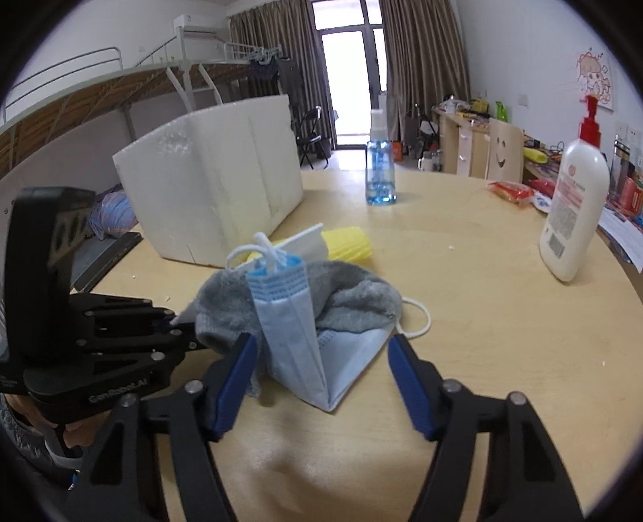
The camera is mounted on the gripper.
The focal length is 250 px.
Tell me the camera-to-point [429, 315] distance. 17.6 centimetres
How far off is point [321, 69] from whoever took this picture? 261.1 centimetres
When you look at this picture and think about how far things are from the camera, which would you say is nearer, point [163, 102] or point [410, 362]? Point [410, 362]
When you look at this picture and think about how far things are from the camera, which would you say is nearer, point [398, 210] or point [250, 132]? Point [250, 132]
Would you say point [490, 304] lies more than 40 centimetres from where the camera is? No
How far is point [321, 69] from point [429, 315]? 381.5 centimetres
